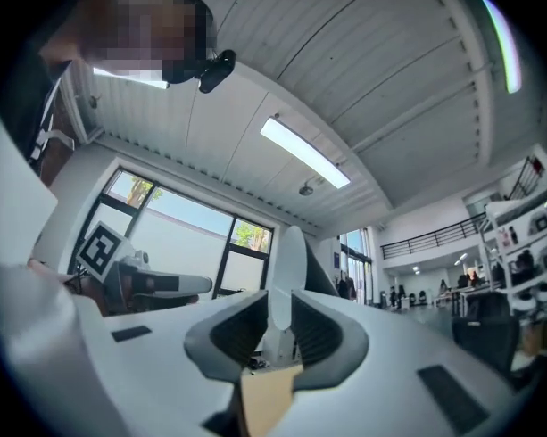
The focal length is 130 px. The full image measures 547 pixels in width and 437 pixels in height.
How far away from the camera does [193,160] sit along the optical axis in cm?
190.7

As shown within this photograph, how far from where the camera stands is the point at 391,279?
15.134ft

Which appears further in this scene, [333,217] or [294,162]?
[333,217]

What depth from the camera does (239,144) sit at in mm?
1608

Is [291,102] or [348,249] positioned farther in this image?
[348,249]

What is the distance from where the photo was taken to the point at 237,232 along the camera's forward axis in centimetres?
262.2

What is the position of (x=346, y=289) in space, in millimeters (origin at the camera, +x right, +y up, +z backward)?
(1578, -1522, -2466)

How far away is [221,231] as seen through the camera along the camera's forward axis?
2457 mm

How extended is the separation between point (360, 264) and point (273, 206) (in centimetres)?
435.3

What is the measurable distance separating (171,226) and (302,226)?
2653 millimetres

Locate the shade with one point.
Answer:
[285, 261]

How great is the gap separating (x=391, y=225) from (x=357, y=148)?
5.543 meters

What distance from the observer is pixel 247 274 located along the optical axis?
96.24 inches

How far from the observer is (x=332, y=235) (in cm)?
296.3

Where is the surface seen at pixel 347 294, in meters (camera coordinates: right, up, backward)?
(1.603, -1.644, -2.436)

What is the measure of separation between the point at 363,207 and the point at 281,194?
1618mm

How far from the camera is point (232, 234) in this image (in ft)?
8.347

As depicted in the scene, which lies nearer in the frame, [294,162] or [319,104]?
[319,104]
